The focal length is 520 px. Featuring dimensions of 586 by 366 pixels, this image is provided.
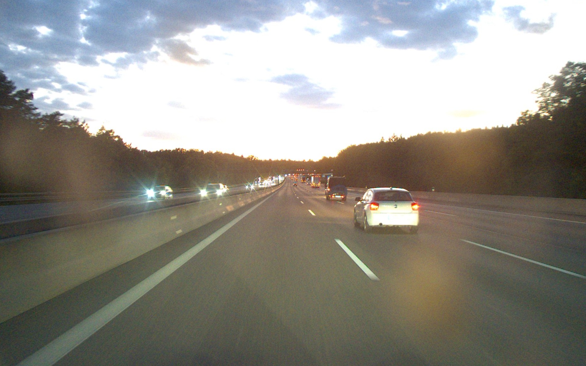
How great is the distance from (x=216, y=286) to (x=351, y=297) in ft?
6.68

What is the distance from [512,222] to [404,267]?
1257 centimetres

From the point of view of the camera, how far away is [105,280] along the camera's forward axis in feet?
26.5

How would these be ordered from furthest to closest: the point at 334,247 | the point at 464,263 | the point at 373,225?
the point at 373,225 → the point at 334,247 → the point at 464,263

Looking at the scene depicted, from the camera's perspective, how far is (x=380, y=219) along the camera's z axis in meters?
15.4

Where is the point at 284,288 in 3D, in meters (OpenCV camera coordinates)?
(-0.12, 1.45, 7.50)

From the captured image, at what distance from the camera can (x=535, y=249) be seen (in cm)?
1212

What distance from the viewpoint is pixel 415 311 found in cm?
615

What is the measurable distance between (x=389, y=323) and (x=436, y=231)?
458 inches

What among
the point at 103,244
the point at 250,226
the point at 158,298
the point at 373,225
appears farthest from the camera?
the point at 250,226

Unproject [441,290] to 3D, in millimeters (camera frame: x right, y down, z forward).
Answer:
(2120, 1466, 7419)

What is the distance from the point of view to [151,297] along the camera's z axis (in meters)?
6.95

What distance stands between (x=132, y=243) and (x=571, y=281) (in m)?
8.13

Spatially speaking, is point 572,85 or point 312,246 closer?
point 312,246

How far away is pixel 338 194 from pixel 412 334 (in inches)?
1829

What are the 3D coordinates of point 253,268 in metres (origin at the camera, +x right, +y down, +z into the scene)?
(-0.71, 1.46, 9.28)

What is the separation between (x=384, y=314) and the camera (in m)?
6.07

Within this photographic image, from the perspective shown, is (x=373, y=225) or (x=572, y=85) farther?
(x=572, y=85)

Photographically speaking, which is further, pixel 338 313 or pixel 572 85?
pixel 572 85

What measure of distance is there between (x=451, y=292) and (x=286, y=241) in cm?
675

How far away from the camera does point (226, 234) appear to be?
15.6 m

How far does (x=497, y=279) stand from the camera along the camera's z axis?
27.3ft

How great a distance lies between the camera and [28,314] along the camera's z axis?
5976mm
